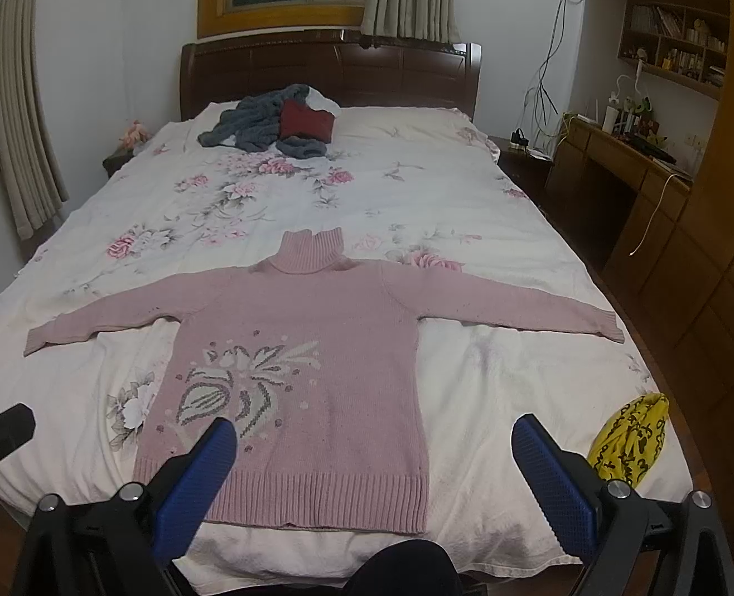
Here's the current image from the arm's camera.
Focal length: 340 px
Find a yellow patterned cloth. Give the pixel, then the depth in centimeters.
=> [629, 436], 36.4 centimeters
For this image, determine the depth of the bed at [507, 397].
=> 47.1 centimeters
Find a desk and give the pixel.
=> [619, 163]
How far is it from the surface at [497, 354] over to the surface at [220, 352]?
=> 46.2 centimeters
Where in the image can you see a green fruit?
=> can't see any green fruit
